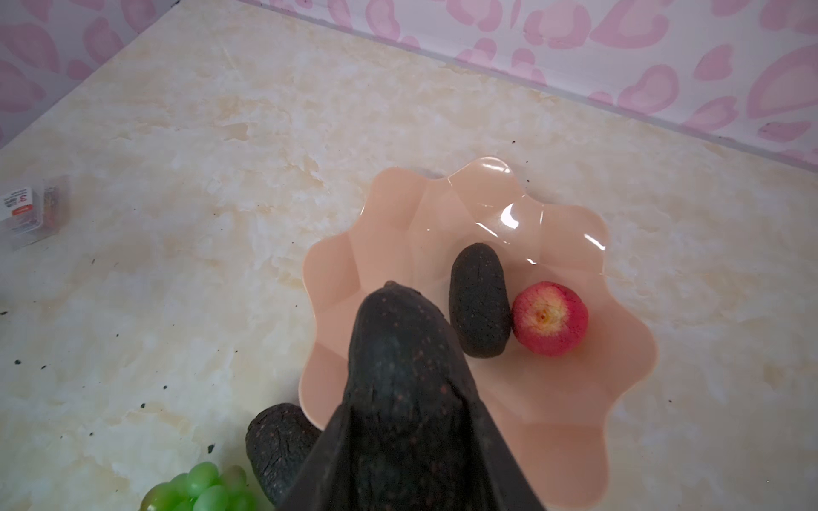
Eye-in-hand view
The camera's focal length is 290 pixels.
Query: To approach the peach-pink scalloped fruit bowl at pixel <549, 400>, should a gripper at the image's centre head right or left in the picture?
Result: Right
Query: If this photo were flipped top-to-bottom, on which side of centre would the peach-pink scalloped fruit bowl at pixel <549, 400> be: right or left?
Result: Right
